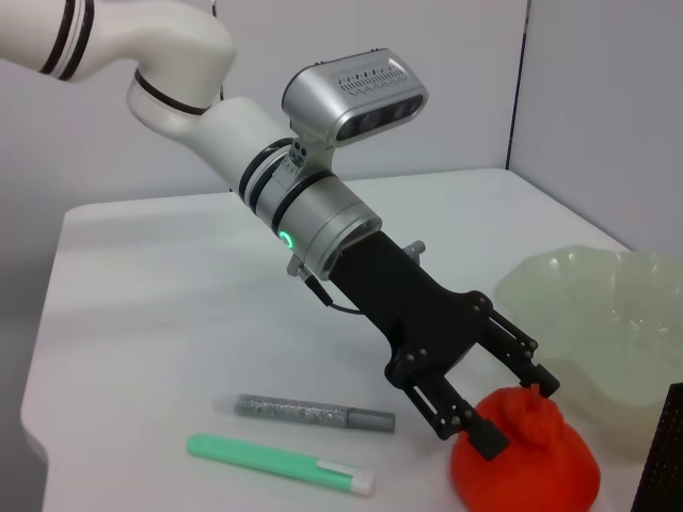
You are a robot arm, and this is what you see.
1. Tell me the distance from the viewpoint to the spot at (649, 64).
Roughly 65.4 cm from the viewpoint.
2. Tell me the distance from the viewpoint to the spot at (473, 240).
Roughly 72.8 cm from the viewpoint.
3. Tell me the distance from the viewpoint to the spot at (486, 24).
Roughly 84.2 cm from the viewpoint.
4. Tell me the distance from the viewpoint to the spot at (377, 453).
Roughly 43.4 cm from the viewpoint.
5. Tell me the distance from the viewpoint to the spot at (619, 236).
Roughly 73.1 cm from the viewpoint.
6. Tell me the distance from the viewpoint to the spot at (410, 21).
Roughly 81.7 cm from the viewpoint.
